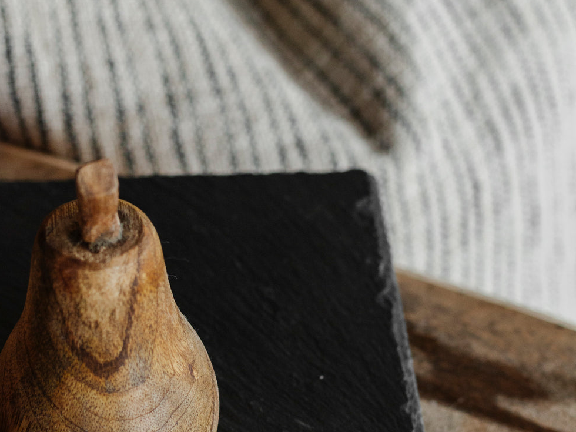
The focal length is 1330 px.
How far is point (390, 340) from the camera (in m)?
0.586
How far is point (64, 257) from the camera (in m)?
0.423
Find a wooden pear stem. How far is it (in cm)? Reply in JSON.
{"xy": [98, 202], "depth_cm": 41.0}
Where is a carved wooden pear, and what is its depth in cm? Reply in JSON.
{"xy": [101, 367], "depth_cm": 44.0}
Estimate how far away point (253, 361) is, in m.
0.569
